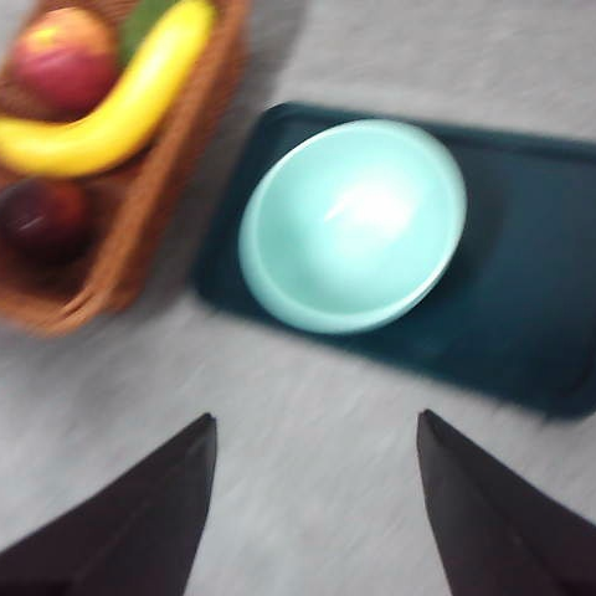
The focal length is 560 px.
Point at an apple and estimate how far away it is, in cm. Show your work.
Pixel: (65, 56)
Edge pixels: (36, 93), (104, 25)
Apparent span = sqrt((104 - 36)^2 + (93 - 25)^2) = 96 px
Physical span ≈ 7.3 cm
Distance = focal length * physical span / apparent span = 560 * 7.3 / 96 = 42.6 cm
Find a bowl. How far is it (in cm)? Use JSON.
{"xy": [354, 224], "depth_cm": 35.9}
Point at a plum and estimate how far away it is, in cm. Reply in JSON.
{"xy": [44, 216], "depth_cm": 37.4}
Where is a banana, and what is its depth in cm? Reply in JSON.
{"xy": [111, 104], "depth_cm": 40.0}
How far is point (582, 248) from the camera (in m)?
0.319
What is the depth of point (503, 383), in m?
0.307
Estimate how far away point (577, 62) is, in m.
0.362
